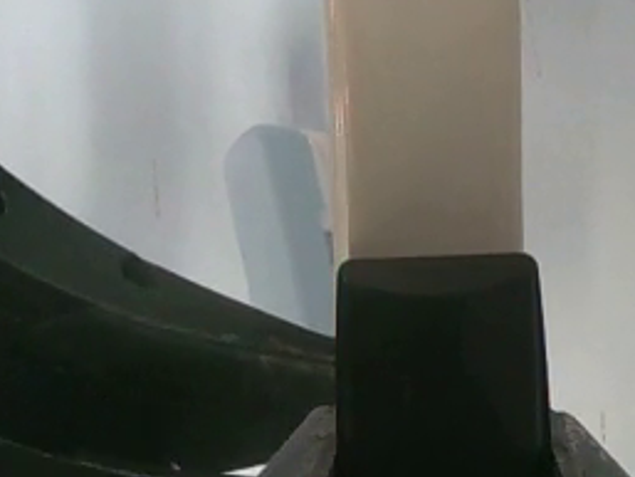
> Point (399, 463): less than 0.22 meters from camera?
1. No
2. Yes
2
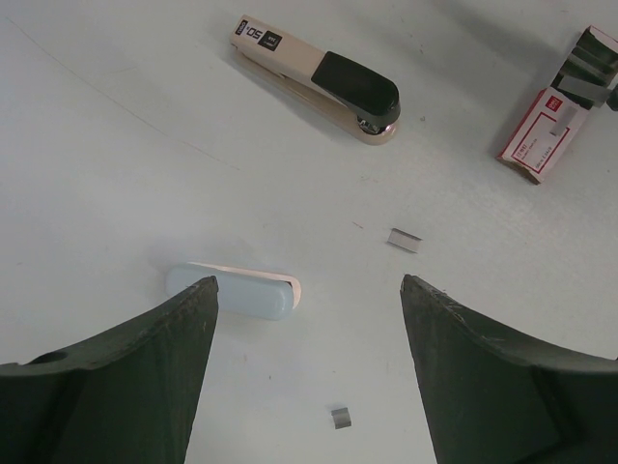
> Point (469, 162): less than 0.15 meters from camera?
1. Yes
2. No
2
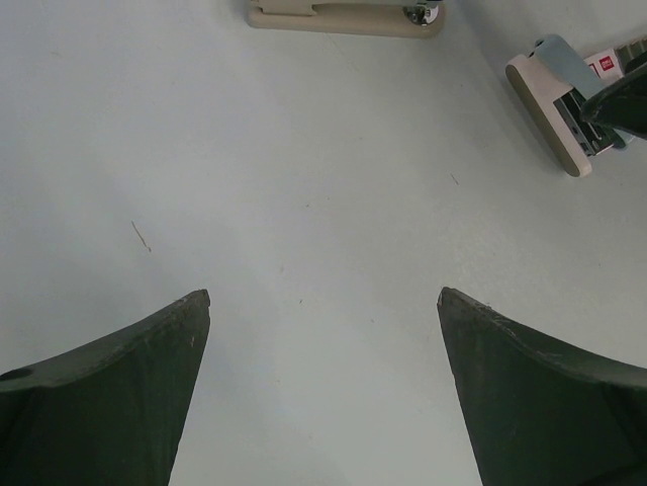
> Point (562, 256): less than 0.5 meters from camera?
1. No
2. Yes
2
